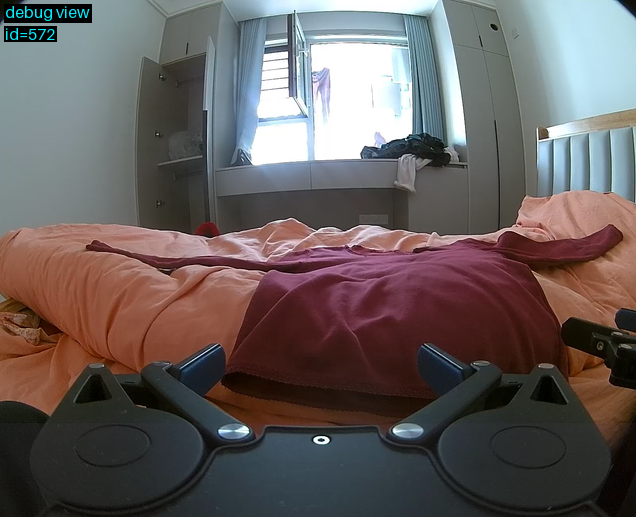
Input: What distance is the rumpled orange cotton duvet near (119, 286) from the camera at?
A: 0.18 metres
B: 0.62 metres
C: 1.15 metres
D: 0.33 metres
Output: D
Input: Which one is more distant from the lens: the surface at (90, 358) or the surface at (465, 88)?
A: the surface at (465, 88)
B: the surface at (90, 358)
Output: A
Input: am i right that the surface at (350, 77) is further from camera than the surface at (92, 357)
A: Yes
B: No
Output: A
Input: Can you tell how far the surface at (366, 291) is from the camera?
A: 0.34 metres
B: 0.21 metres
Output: A
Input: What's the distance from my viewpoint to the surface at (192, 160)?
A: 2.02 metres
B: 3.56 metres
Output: A
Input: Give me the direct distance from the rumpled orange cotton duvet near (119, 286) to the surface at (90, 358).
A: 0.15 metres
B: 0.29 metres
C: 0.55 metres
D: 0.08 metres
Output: A
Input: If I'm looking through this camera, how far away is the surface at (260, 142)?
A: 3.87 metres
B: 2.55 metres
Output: B
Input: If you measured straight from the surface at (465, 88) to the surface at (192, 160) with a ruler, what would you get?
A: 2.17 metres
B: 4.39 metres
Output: A
